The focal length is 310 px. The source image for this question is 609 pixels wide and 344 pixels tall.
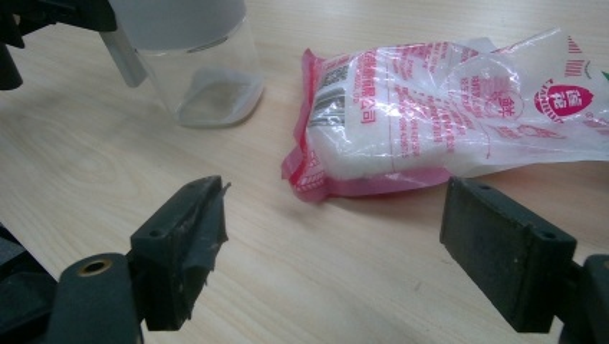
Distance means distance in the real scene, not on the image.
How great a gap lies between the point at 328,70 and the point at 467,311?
0.158 m

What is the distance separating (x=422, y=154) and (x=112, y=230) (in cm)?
18.8

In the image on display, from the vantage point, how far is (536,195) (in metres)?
0.171

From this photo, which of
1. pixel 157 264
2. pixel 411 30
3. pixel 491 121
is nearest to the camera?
pixel 157 264

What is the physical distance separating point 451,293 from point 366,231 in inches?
1.94

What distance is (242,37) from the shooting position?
241 millimetres

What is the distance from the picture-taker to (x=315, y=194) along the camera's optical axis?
174mm

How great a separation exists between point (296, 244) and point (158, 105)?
201mm

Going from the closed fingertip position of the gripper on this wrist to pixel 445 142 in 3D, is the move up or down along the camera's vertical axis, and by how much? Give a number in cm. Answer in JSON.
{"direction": "up", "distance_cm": 2.0}

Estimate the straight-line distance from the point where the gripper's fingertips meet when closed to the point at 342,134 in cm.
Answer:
6.2

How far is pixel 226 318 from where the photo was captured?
14.9cm

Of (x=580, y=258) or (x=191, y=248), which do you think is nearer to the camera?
(x=191, y=248)

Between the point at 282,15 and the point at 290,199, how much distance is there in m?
0.294

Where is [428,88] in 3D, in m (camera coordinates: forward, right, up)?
(0.189, 0.076, 0.051)

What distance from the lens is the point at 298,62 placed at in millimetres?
304

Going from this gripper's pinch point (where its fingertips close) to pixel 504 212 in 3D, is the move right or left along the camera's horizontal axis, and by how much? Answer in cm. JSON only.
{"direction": "right", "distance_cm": 3.9}

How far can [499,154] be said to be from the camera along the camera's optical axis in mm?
140

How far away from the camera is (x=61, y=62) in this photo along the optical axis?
38.4cm

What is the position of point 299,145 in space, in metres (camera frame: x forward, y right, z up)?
(0.180, -0.003, 0.015)

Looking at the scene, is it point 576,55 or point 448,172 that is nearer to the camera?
point 448,172

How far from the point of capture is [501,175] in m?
0.182

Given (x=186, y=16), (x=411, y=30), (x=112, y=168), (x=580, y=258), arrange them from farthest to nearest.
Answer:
1. (x=411, y=30)
2. (x=112, y=168)
3. (x=186, y=16)
4. (x=580, y=258)

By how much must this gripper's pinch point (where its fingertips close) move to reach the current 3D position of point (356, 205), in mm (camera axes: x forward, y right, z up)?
(70, 22, -13)

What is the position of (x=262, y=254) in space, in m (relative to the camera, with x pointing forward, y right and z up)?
(0.170, -0.023, -0.045)

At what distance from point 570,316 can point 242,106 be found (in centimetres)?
23.4

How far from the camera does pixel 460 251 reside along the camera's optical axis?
9.0cm
